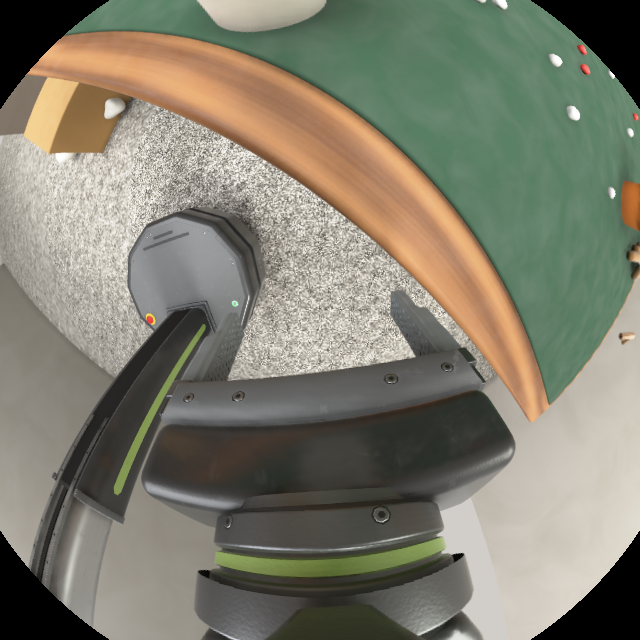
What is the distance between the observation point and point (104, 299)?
91.9cm

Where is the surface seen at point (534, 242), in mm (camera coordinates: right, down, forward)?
(214, -77, 150)

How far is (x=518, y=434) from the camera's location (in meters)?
0.961

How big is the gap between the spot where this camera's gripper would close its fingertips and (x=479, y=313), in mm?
171

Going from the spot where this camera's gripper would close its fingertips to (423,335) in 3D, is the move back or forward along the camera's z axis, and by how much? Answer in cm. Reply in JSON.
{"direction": "back", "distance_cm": 5.4}

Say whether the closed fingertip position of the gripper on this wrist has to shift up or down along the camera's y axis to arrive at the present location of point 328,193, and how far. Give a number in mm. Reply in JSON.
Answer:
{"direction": "up", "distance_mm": 83}

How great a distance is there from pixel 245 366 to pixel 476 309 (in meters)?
1.153

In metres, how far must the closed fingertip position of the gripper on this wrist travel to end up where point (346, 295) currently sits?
0.844

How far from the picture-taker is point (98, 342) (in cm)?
106.3

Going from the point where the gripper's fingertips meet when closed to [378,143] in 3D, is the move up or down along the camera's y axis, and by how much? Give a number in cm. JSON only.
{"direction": "up", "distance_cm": 11.8}

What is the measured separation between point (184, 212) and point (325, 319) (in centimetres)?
72.8

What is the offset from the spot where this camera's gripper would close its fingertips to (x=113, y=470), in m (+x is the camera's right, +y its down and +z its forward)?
(-0.348, 0.261, 0.054)

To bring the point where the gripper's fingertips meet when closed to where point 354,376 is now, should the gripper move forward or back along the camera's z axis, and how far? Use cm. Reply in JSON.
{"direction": "back", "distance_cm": 9.0}

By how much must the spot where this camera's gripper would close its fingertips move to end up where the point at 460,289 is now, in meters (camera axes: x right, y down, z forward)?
(0.133, -0.023, 0.020)

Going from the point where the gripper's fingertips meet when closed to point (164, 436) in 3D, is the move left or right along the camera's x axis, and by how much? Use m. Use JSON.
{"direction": "left", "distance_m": 0.046}

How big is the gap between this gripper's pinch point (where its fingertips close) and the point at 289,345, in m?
0.969

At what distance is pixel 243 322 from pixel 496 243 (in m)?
0.724

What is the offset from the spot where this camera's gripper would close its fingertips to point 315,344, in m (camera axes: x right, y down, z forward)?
(-0.018, 0.124, 0.952)

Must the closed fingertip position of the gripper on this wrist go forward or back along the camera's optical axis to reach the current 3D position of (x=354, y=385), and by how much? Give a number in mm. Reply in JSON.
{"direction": "back", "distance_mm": 94}

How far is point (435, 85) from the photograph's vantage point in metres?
0.090
